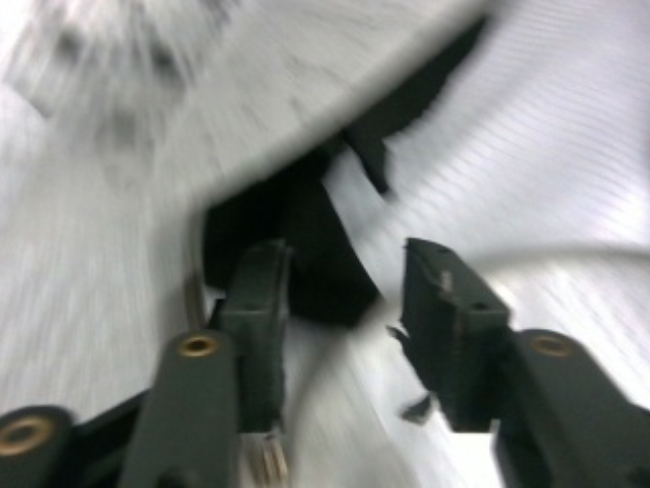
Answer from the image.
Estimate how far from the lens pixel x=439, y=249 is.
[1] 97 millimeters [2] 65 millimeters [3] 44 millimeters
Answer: 1
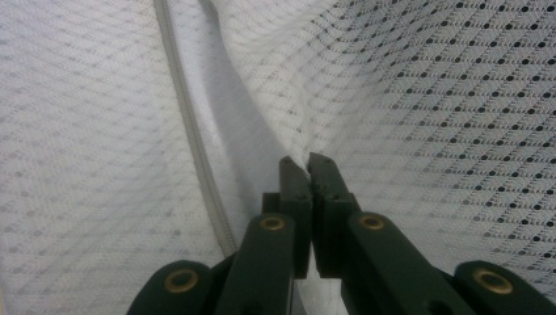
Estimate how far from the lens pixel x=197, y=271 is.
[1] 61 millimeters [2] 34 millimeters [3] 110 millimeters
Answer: 1
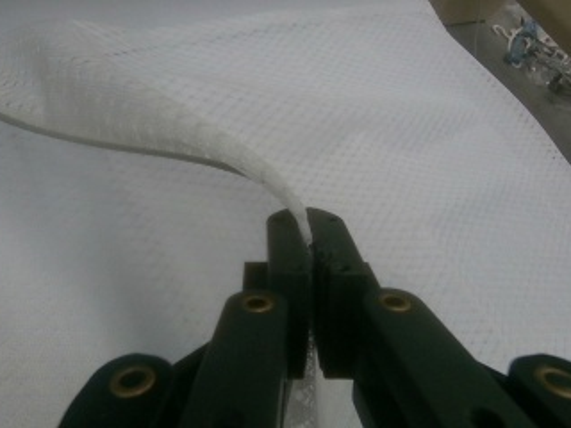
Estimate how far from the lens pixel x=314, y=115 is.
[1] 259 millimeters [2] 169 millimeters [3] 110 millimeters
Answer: 1
